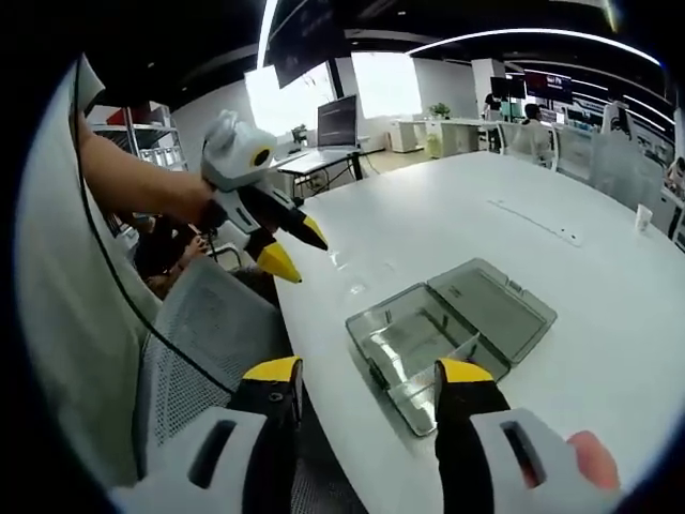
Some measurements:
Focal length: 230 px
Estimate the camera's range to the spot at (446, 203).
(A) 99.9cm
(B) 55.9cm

B

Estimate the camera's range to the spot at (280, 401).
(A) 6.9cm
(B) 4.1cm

A

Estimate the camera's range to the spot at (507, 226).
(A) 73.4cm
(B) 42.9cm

B

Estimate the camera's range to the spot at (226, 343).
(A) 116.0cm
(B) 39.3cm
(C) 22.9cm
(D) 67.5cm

C

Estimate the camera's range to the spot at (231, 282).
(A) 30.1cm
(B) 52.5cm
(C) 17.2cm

A

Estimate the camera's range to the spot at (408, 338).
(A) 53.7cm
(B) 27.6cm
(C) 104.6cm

B

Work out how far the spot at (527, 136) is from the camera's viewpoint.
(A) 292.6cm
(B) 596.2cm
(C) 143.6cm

C

